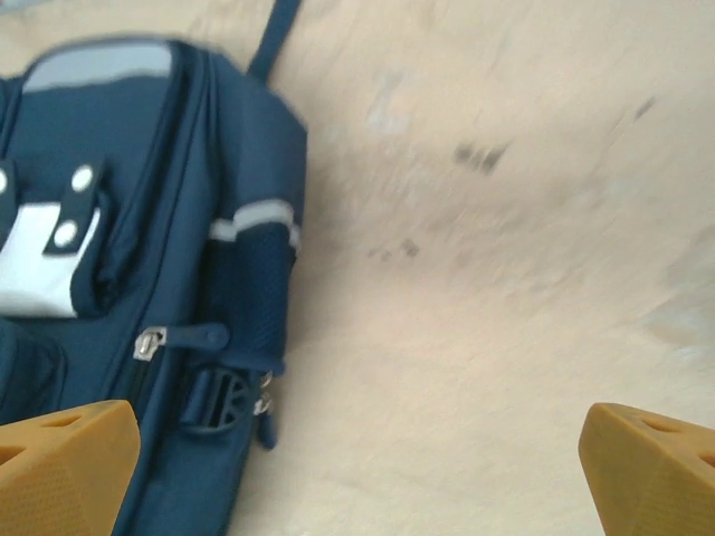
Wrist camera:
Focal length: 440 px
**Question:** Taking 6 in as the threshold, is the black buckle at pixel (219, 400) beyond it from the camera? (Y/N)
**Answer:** Y

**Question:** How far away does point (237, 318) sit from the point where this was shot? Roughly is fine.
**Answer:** ~9 in

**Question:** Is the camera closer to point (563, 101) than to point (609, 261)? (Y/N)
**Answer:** N

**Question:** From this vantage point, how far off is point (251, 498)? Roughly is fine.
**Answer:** ~10 in

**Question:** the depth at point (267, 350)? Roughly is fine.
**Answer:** ~9 in

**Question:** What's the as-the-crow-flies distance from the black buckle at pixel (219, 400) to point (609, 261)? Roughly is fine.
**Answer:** ~9 in

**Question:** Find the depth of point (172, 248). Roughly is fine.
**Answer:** ~9 in

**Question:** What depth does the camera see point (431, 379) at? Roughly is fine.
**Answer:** ~10 in

